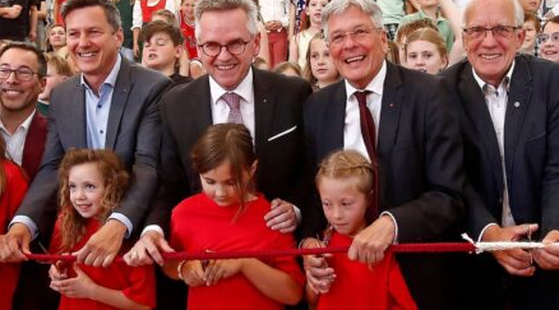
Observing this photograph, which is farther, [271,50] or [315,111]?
[271,50]

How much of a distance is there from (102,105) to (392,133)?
117 cm

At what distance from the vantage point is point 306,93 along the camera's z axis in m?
2.46

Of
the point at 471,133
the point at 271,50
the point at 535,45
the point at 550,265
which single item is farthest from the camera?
the point at 271,50

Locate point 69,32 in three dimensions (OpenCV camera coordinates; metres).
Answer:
(-0.80, -0.46, 2.62)

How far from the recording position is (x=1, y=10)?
8.09 metres

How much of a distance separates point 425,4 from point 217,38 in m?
3.12

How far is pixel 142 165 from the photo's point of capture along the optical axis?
2468mm

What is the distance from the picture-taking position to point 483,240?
6.66 feet

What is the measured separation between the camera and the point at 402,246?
193cm

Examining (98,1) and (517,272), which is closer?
(517,272)

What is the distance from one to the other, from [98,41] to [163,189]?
0.63 m

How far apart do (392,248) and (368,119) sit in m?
0.47

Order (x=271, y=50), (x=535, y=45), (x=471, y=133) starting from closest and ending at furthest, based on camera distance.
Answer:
(x=471, y=133) → (x=535, y=45) → (x=271, y=50)

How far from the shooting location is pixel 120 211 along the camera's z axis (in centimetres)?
228

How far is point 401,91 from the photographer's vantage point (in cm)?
219

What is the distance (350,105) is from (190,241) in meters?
0.70

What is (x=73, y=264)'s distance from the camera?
2327mm

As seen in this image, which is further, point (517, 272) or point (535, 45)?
point (535, 45)

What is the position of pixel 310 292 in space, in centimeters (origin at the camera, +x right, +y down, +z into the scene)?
(10, 45, 215)

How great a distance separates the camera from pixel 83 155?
2.37 meters

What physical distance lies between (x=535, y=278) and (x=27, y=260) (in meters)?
1.80

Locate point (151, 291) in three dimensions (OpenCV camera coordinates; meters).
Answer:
(-0.44, 0.47, 2.29)
